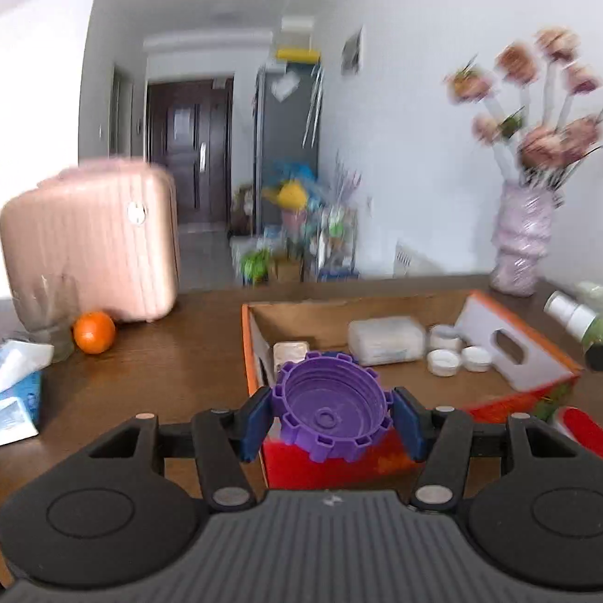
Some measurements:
<question>Estimate depth: the purple toothed cap.
(A) 26.2 centimeters
(B) 14.7 centimeters</question>
<answer>(B) 14.7 centimeters</answer>
<question>Looking at this photo, is the red cardboard box or the pink suitcase farther from where the picture was taken?
(A) the red cardboard box
(B) the pink suitcase</question>
<answer>(B) the pink suitcase</answer>
<question>Before I do anything, I need to know how wide the purple toothed cap is.
(A) 11.7 centimeters
(B) 4.7 centimeters
(C) 7.4 centimeters</question>
<answer>(B) 4.7 centimeters</answer>
